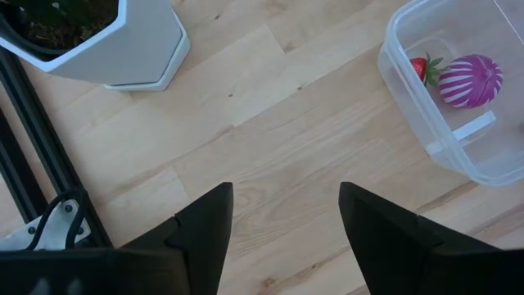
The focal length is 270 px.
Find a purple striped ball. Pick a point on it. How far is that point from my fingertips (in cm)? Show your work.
Where the fingertips would meet: at (288, 196), depth ≈ 11.0 cm
Purple striped ball: at (472, 78), depth ≈ 25.9 cm
Ahead = object depth - fingertip depth = 25.9 - 11.0 = 14.9 cm
Right of the fingertips ≈ 19.5 cm
Down from the fingertips ≈ -9.0 cm
Straight-line distance = sqrt(ahead^2 + right^2 + down^2) = sqrt(14.9^2 + 19.5^2 + (-9.0)^2) = 26.1 cm
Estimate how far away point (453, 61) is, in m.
0.28
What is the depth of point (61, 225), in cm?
31.8
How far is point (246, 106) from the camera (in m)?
0.33
